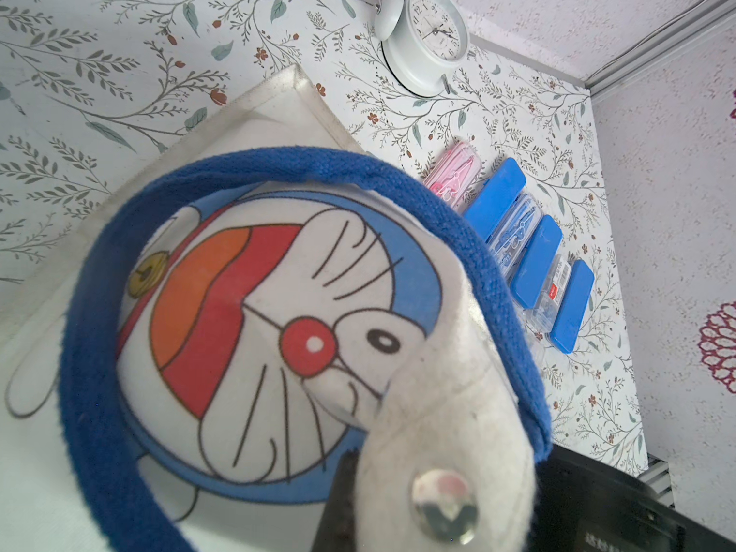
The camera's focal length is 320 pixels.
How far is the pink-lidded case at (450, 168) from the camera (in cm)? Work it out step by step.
Physical size ≈ 5.5 cm
Opposite edges: (439, 160), (470, 183)
Apparent size = sqrt((470 - 439)^2 + (183 - 160)^2) = 39 px
Depth = focal length * physical size / apparent size = 320 * 5.5 / 39 = 45.1 cm
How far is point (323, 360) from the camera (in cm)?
9.9
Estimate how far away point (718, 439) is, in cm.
57.3
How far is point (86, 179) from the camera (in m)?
0.272
